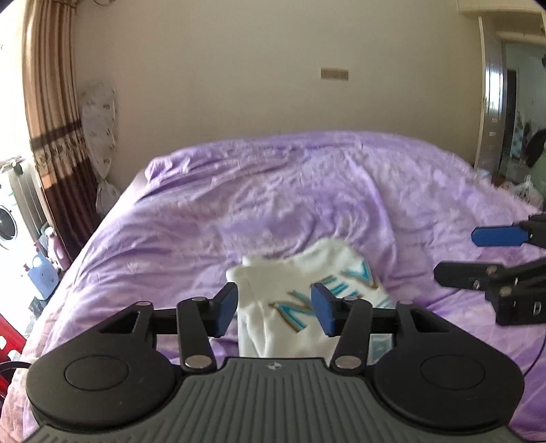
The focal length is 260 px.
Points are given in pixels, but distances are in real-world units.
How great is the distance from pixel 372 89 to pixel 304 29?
0.805 m

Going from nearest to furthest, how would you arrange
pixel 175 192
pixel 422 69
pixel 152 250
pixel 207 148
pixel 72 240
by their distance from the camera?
1. pixel 152 250
2. pixel 175 192
3. pixel 207 148
4. pixel 72 240
5. pixel 422 69

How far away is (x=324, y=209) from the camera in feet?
2.273

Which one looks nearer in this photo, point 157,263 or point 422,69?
point 157,263

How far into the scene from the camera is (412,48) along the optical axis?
172.2 centimetres

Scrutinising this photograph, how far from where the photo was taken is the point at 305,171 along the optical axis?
0.925 metres

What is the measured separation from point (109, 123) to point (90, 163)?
1.132 ft

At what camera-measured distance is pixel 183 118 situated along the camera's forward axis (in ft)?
6.025

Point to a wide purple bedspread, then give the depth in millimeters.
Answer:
(307, 190), 783 millimeters

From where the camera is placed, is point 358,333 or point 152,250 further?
point 152,250

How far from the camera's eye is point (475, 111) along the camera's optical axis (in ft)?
6.683

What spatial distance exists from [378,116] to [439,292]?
213.7 cm

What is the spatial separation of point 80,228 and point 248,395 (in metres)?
1.830

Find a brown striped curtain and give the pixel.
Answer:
[52,136]

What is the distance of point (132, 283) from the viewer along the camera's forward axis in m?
0.421

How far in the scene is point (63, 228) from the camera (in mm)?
1219

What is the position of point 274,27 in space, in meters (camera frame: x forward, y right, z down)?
(1.592, 0.006, -1.615)

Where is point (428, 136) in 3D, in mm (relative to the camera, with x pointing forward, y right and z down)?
(2177, 1612, -943)

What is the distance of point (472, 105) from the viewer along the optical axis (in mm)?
1998
